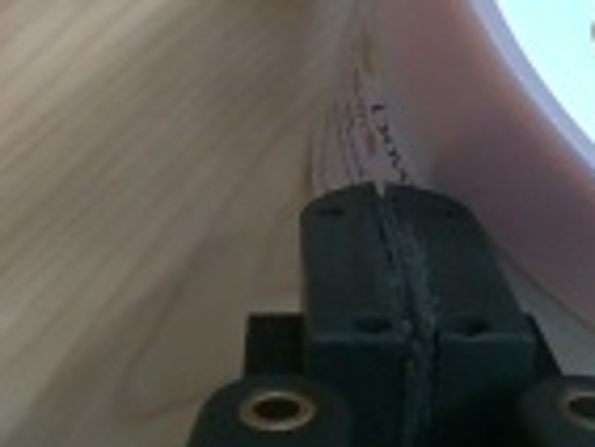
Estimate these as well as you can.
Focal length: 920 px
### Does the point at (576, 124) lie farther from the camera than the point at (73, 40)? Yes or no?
No.

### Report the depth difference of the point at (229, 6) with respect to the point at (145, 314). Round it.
2 centimeters more distance.

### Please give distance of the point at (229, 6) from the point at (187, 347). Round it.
Roughly 6 centimeters in a straight line.

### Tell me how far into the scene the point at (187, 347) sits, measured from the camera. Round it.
Maybe 14 centimeters.

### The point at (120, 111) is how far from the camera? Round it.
15 centimeters or so.

